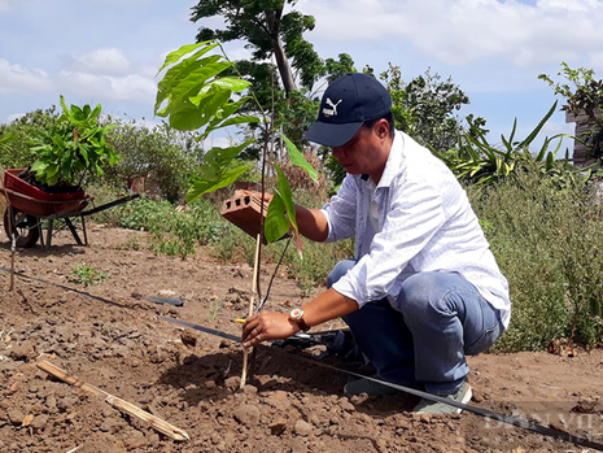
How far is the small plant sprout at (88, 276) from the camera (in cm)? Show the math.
Endpoints: (71, 269), (102, 282)
Real size ≈ 27.1 cm
Size in pixels = √((102 − 71)² + (282 − 269)²) = 34 px
Focal length ≈ 670 px
Distance = focal length × real size / size in pixels = 670 × 27.1 / 34 = 534.0 cm
